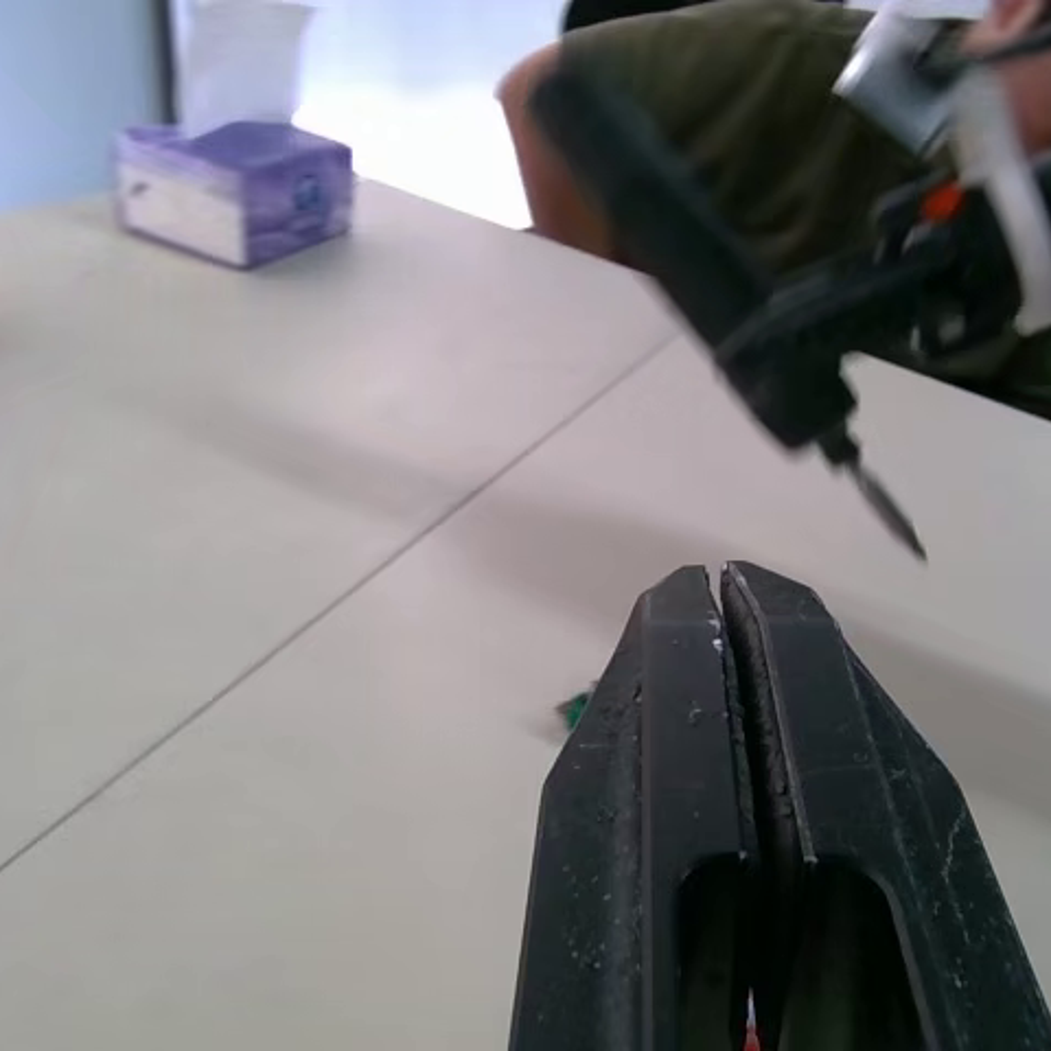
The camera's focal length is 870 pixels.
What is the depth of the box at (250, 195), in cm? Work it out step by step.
True span ≈ 16.8 cm
Edge pixels: (119, 195), (353, 195)
Span in the image = 353 - 119 = 234 px
Depth = focal length · true span / span in the image = 870 · 16.8 / 234 = 62.5 cm
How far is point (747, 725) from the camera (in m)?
0.070
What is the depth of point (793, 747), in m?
0.064
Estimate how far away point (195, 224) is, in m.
0.600
